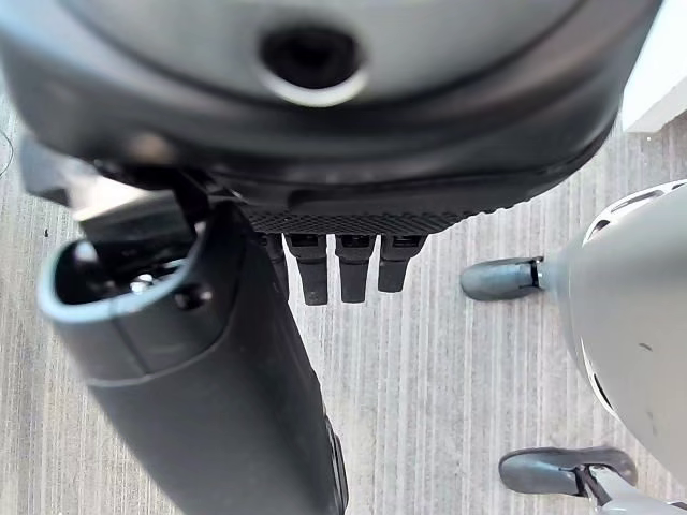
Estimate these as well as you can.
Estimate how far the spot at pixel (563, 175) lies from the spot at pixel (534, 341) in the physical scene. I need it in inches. 23.9
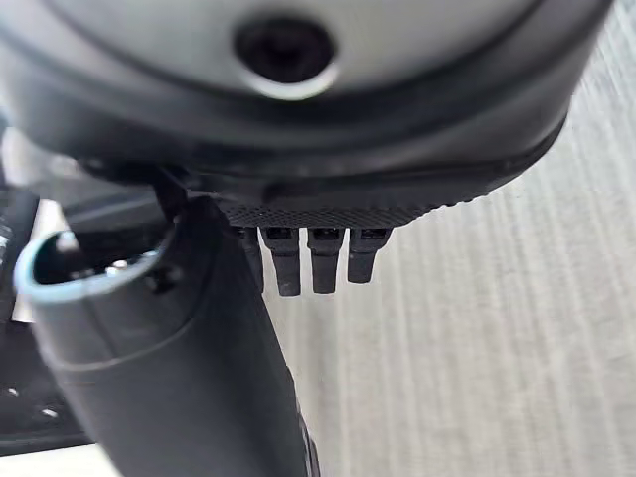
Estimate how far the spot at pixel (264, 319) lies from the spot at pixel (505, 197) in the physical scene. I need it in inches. 28.3
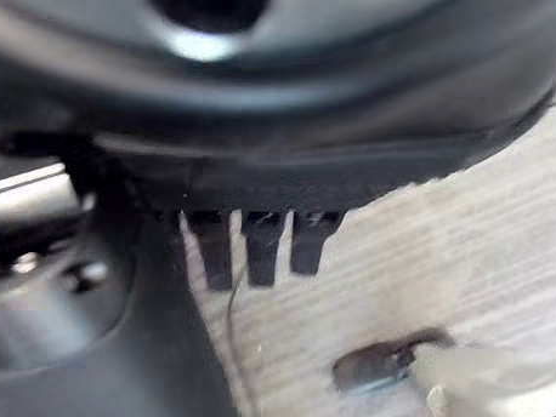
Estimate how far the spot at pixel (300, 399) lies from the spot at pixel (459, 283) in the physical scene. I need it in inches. 14.1
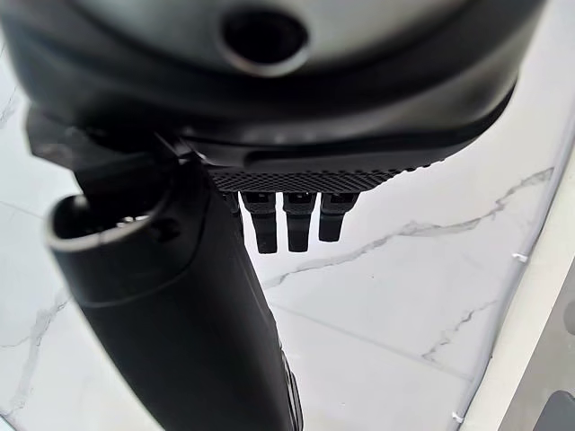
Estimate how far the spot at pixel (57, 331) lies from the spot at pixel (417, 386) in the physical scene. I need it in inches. 27.3
